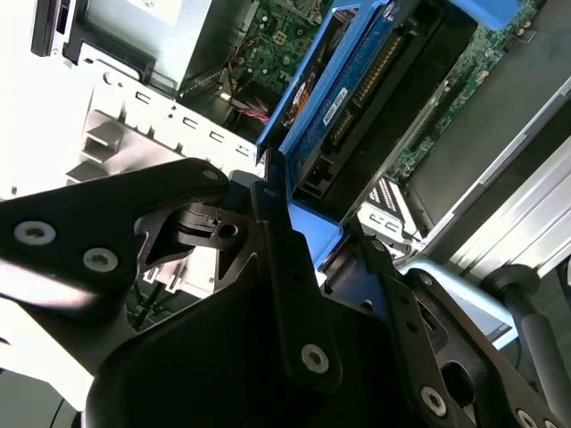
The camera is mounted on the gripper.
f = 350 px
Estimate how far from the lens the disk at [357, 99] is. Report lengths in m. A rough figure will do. 0.12 meters
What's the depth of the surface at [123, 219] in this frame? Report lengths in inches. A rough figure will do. 3 inches
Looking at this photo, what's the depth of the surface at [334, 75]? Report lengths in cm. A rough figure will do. 14 centimeters
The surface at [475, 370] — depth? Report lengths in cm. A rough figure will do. 9 centimeters
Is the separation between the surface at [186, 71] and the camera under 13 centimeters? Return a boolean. false
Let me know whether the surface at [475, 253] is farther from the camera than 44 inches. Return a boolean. false
